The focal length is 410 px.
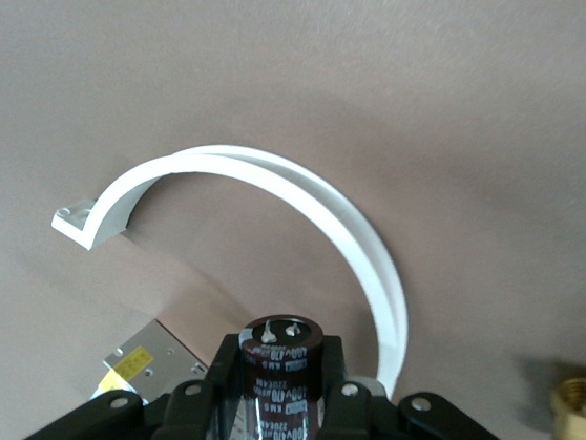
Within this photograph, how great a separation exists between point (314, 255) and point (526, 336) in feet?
0.304

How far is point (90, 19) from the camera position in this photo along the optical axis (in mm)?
185

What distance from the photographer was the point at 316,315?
19.3 cm

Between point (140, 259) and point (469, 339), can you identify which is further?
point (140, 259)

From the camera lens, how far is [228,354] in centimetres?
14.4

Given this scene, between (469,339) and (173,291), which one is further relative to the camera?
(173,291)

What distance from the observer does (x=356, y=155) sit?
16.0cm

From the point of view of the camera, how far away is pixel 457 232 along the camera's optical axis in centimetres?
15.6

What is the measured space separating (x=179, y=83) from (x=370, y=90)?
0.084 m

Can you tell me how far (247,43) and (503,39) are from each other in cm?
9.3

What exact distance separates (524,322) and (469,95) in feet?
0.301

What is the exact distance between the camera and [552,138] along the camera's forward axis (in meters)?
0.133

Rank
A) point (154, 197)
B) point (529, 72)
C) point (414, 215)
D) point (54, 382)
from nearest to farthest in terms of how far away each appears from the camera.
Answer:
point (529, 72) < point (414, 215) < point (154, 197) < point (54, 382)

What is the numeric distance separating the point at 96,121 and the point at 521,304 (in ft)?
0.686

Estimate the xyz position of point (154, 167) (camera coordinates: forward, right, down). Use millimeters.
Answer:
(172, -58, -22)

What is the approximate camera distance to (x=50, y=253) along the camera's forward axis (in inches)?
9.84

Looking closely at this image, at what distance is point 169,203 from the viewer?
0.203 metres

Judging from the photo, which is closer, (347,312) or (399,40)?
(399,40)

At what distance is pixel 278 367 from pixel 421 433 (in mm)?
49

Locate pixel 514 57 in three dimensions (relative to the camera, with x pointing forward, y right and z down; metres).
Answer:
(0.130, 0.072, -0.053)

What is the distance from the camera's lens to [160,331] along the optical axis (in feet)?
0.765

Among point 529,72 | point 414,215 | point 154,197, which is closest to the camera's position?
point 529,72

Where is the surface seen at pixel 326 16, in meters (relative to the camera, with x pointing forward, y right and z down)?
(0.147, 0.012, -0.074)
